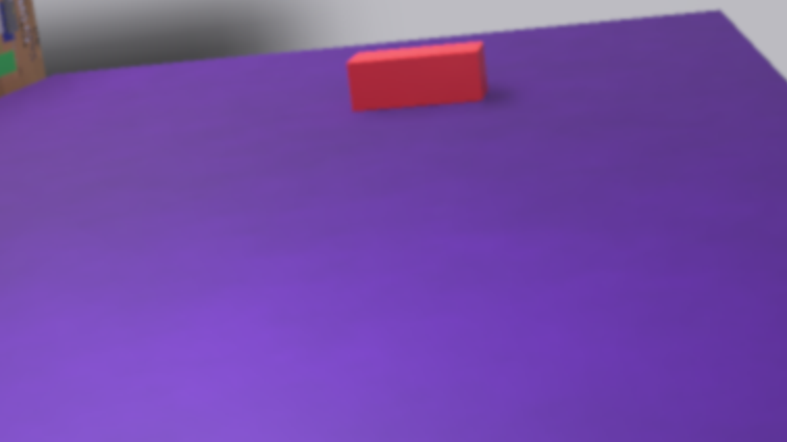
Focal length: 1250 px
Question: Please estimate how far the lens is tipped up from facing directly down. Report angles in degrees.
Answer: 74

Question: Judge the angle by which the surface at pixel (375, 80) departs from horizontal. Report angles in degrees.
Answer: 90

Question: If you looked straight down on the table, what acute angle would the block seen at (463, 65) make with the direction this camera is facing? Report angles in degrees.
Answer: 78

